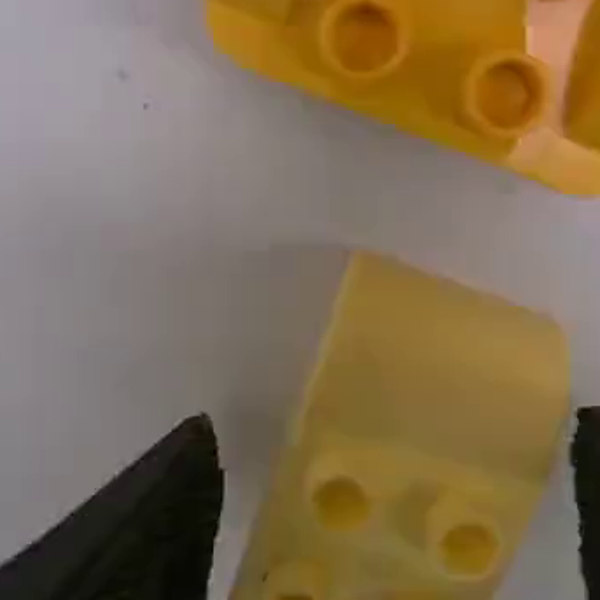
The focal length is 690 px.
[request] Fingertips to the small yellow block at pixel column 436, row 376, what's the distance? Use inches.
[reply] about 0.6 in
